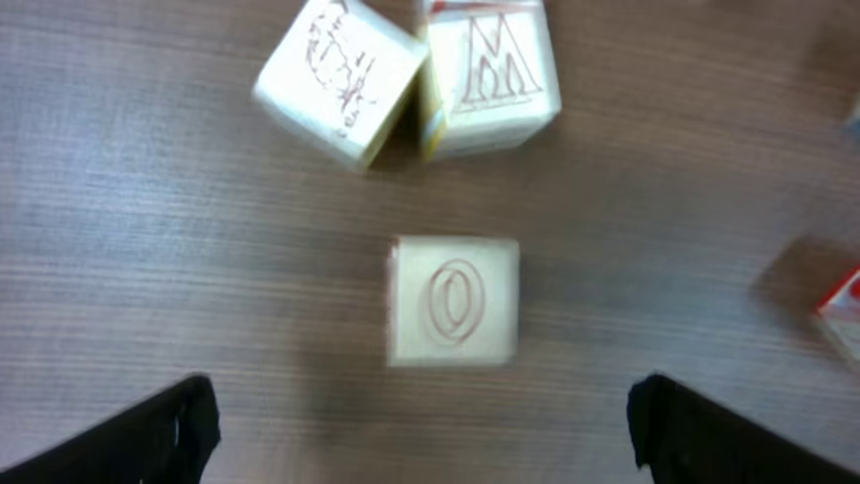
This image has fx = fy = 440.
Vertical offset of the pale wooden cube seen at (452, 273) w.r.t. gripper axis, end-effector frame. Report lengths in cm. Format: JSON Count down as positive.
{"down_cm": -1.7}
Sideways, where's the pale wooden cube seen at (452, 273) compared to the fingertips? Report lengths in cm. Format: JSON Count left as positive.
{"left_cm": -0.6}
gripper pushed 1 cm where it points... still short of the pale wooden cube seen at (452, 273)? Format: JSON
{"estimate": true}
